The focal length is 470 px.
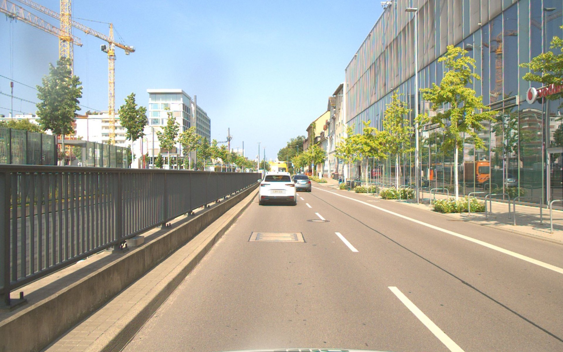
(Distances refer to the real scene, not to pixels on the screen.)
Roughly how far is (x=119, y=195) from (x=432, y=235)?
848cm

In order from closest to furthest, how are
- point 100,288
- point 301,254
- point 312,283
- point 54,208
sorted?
point 54,208
point 100,288
point 312,283
point 301,254

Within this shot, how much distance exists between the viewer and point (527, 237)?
11849 millimetres

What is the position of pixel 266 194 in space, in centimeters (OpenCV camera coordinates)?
(-93, 96, 2195)

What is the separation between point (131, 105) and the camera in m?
29.4

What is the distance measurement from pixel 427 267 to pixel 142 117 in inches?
1006

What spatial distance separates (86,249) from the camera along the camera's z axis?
4.94m

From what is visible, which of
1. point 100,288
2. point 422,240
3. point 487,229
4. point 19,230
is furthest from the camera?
point 487,229

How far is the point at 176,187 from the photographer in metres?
9.37

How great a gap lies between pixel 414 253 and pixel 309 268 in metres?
2.57

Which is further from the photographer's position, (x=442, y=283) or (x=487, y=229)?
(x=487, y=229)

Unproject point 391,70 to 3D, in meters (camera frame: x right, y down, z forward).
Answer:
(10.35, -9.55, 46.38)

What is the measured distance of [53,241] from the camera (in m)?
4.14

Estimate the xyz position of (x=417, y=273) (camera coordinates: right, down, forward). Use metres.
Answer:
(2.05, 1.49, 7.36)

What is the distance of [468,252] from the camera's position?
944 cm

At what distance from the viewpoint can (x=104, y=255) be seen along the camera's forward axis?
543 cm

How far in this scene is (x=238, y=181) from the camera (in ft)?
79.8

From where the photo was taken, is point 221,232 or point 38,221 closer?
point 38,221

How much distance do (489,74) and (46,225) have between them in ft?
83.3

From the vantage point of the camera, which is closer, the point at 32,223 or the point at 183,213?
the point at 32,223

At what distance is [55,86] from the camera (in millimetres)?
20147

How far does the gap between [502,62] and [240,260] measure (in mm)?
20373

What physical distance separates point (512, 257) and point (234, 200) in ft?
41.2
